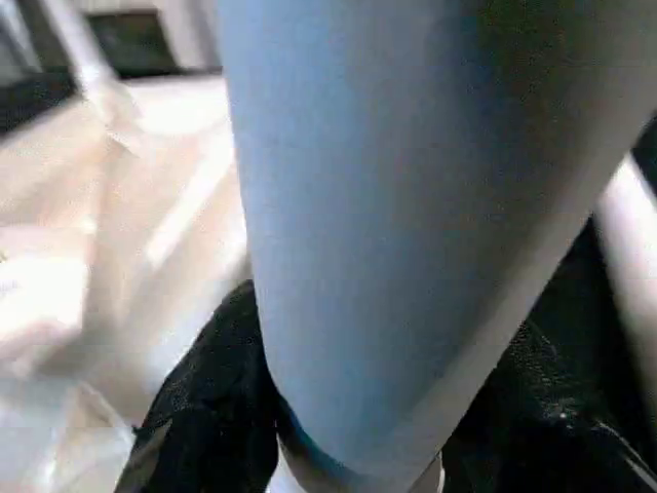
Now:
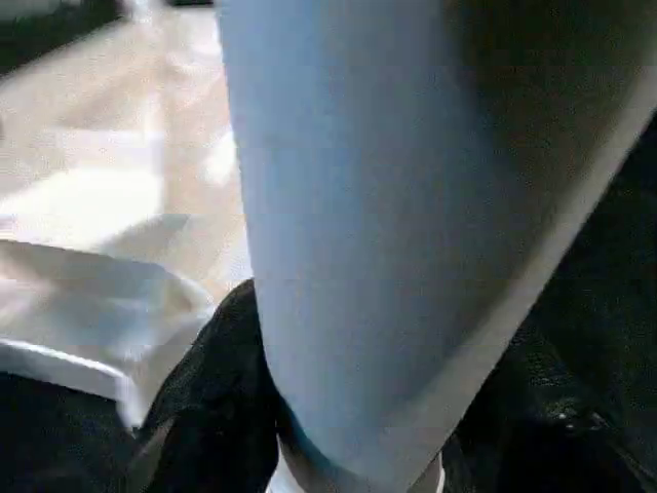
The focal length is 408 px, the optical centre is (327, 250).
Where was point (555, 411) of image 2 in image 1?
on the gripper
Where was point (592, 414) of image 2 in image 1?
on the gripper
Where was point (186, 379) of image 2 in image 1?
on the gripper
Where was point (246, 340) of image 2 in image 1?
on the gripper
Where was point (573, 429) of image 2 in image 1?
on the gripper
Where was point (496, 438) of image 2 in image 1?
on the gripper
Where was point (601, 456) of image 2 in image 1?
on the gripper
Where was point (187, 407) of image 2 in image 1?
on the gripper
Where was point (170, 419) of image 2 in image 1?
on the gripper
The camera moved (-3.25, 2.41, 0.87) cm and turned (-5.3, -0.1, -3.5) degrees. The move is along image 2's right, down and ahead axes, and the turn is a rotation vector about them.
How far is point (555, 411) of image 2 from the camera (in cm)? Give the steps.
Same point in image 1: it moves with the camera, so can't triangulate
Depth: about 6.3 cm
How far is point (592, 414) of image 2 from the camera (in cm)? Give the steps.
Same point in image 1: it moves with the camera, so can't triangulate
Depth: about 6.1 cm
